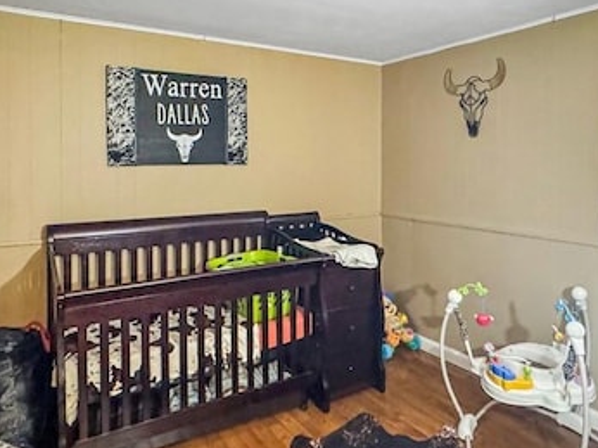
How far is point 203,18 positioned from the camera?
9.59 ft

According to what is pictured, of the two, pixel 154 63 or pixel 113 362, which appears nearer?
pixel 113 362

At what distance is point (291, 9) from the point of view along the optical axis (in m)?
2.74

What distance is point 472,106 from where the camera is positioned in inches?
130

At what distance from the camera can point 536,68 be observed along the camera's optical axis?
2877mm

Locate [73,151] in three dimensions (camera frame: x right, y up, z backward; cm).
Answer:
(-126, 40, -298)

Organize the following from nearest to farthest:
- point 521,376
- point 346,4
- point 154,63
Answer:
1. point 521,376
2. point 346,4
3. point 154,63

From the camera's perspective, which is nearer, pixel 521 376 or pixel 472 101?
pixel 521 376

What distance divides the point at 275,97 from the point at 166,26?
86 centimetres

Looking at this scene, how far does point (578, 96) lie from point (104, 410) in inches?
112

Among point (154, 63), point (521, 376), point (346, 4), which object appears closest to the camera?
point (521, 376)

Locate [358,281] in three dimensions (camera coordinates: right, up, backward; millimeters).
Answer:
(378, -357, -3079)

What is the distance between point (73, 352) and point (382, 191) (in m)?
2.66

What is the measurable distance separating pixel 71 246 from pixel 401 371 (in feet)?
7.35

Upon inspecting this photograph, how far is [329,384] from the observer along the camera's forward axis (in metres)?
2.94

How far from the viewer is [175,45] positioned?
10.7 ft

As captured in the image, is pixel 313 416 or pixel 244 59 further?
pixel 244 59

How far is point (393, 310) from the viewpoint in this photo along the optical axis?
145 inches

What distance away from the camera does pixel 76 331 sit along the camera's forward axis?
2.21m

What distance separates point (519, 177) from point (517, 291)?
27.5 inches

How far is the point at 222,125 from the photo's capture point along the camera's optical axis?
3436mm

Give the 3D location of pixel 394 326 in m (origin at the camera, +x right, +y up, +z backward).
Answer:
(0.72, -0.76, -3.64)

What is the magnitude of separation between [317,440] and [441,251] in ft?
5.56
